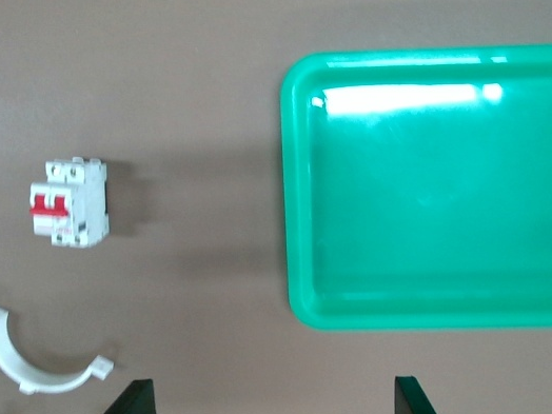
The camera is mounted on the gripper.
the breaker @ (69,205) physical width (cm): 7
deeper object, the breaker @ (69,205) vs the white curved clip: white curved clip
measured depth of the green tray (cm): 40
